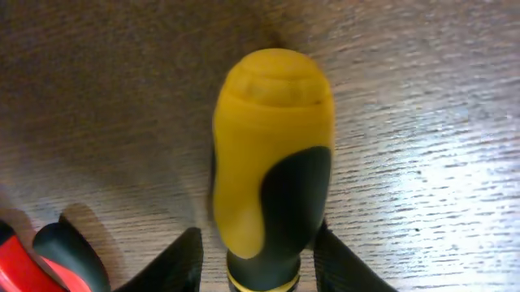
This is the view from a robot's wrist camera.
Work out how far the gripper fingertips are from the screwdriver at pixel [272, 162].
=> It's 4.1 centimetres.
